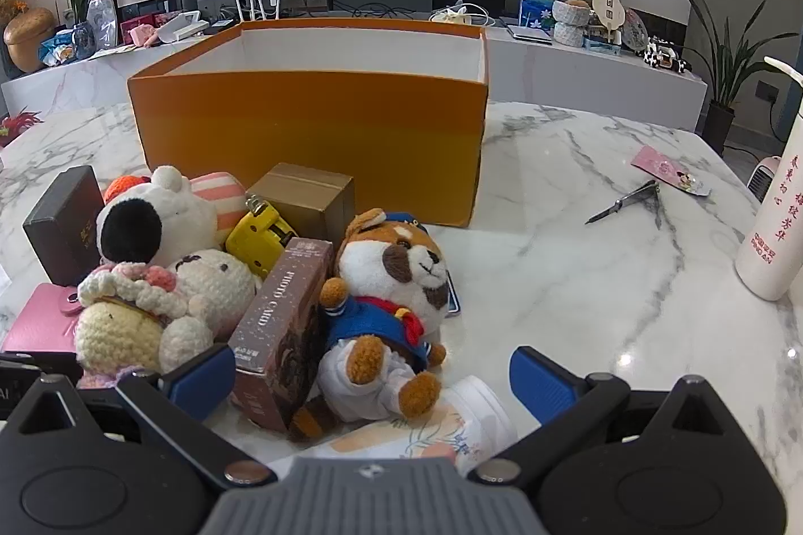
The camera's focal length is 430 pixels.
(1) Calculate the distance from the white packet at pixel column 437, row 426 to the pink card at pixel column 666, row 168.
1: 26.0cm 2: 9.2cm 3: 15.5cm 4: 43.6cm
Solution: 4
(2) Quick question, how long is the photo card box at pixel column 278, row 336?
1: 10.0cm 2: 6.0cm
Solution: 1
